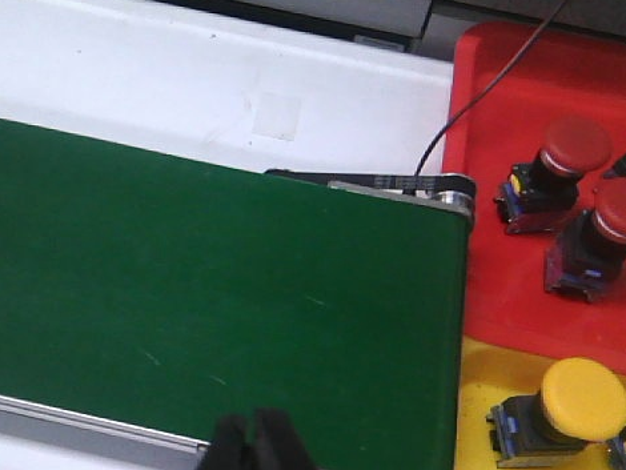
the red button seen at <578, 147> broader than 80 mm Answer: nope
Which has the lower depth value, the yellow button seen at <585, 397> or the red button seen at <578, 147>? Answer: the yellow button
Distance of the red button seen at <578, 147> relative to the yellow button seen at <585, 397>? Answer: roughly 145 mm
